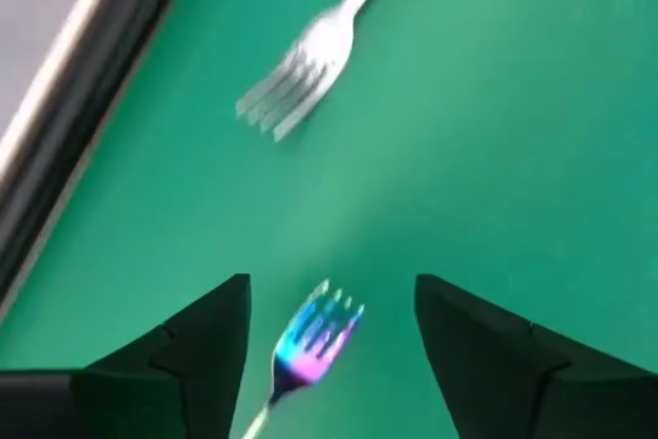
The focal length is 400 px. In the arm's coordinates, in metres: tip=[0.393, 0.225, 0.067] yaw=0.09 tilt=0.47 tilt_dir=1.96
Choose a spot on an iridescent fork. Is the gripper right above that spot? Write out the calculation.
Iridescent fork: at (312, 338)
Going straight down, the gripper lands at: (343, 282)
Error right in the picture ≈ -0.013 m
Error up in the picture ≈ -0.024 m
Picture right, in the arm's axes = (cos(yaw), sin(yaw)) = (cos(0.09), sin(0.09)) = (0.996, 0.090)
Picture up, in the arm's axes = (-sin(yaw), cos(yaw)) = (-0.090, 0.996)
Move = error right × picture right + error up × picture up = -0.013 × (0.996, 0.090) + (-0.024) × (-0.090, 0.996) = (-0.011, -0.025) m
Target = tip + move = (0.393, 0.225) + (-0.011, -0.025) = (0.382, 0.200) m
Length of the move = √((-0.011)² + (-0.025)²) = 0.027 m
Lined up (within 0.02 m)? 0.027 ≥ 0.02, so no
